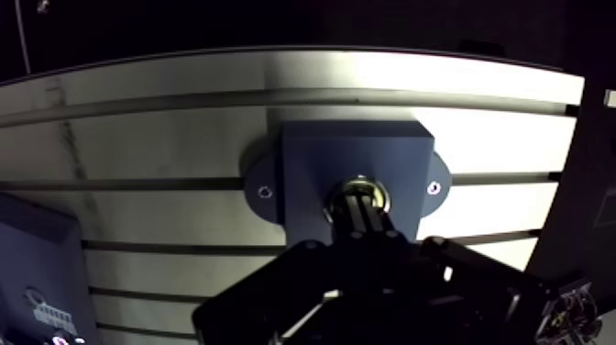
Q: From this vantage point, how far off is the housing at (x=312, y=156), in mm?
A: I'd say 165 millimeters.
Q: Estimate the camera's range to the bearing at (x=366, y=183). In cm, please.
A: 17.0 centimeters, roughly.
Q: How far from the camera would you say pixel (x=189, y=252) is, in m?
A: 0.229 meters from the camera.
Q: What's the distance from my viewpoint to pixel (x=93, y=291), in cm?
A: I'd say 25.0 centimeters.
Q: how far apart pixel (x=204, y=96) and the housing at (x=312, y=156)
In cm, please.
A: Around 6.7 centimeters.
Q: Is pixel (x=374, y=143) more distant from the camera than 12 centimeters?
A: yes
